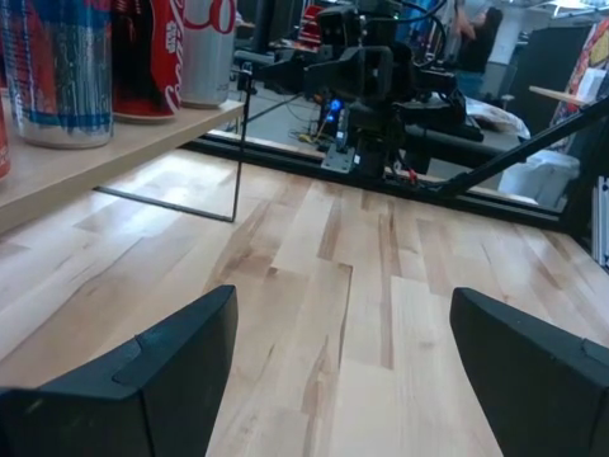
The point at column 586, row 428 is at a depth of 61 millimeters.
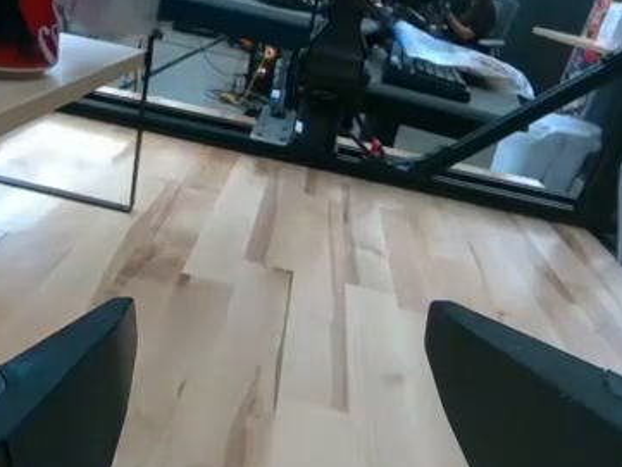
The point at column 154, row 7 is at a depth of 391 millimeters.
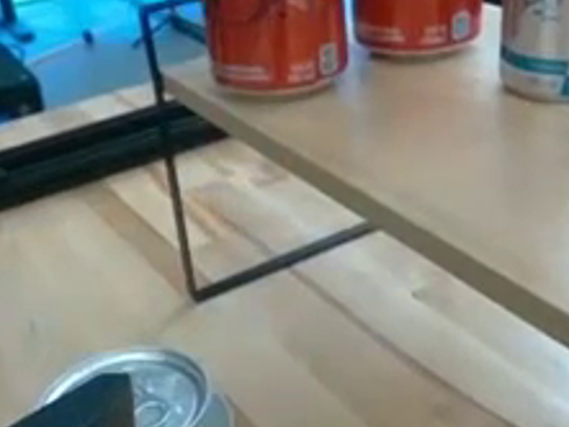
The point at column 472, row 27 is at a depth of 424 millimeters.
